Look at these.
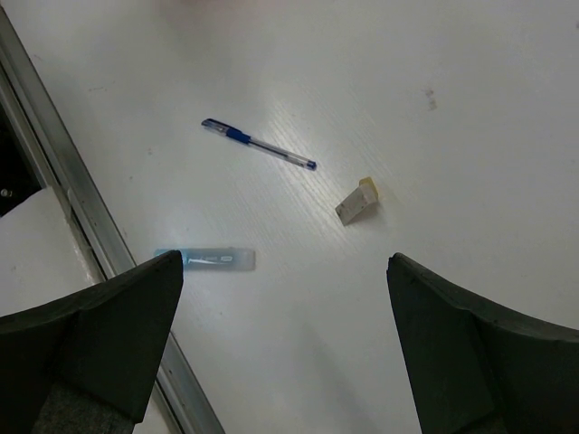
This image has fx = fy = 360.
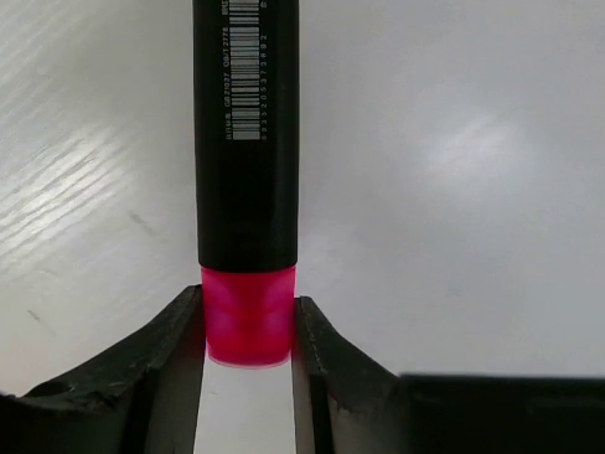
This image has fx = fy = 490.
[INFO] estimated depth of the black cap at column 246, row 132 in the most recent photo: 120 millimetres
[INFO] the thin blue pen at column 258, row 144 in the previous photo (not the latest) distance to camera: 415 millimetres
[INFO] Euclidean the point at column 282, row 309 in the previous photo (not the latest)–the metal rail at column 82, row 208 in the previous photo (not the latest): 289 millimetres
